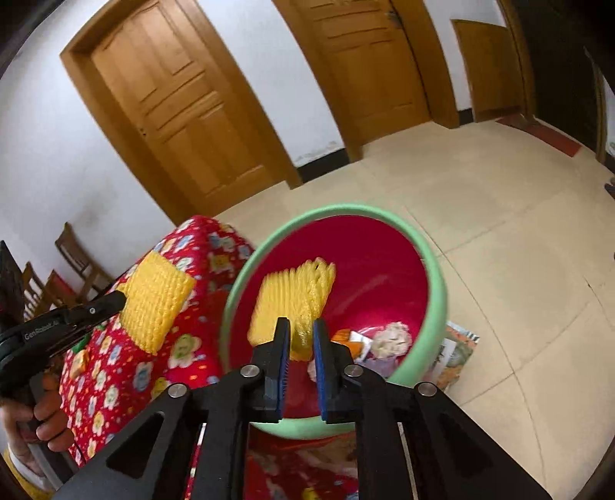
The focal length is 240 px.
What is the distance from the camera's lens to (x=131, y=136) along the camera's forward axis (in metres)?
1.157

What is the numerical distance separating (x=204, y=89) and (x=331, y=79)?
2.683 feet

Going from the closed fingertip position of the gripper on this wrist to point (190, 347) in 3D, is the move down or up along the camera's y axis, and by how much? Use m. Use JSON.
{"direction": "down", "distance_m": 0.041}

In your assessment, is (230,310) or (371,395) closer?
(371,395)

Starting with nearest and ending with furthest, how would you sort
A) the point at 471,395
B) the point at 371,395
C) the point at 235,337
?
the point at 371,395 < the point at 235,337 < the point at 471,395

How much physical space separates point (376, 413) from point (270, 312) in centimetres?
9.7

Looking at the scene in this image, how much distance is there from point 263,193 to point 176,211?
26.27 inches

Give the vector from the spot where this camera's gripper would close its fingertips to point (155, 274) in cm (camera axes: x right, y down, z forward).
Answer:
(-12.6, -2.7, 4.5)

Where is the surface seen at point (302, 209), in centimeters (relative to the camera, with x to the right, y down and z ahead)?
(0.1, -30.5, 134.0)

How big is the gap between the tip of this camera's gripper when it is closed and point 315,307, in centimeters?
1.3

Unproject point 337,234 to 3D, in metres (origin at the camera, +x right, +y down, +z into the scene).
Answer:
(0.044, -0.034, 0.289)

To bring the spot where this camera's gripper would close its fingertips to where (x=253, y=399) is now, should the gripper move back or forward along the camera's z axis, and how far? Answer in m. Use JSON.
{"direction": "back", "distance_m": 0.062}

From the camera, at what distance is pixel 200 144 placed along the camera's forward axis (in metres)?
1.415

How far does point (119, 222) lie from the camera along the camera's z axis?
57.38 inches

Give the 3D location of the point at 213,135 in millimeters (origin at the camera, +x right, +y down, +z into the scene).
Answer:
(-616, -877, 1391)

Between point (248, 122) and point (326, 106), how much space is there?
53.0 cm

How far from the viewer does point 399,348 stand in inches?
13.03

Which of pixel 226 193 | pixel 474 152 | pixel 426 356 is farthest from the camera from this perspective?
pixel 226 193

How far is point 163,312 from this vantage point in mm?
155

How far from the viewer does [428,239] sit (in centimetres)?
83.7

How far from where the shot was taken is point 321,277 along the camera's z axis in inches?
5.53

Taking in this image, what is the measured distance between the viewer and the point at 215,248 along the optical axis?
1.348ft

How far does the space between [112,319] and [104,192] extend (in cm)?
161.3

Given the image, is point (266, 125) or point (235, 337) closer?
point (235, 337)

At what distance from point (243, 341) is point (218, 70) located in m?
1.616

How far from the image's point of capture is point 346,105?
1.268 meters

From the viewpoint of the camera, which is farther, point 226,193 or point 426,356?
point 226,193
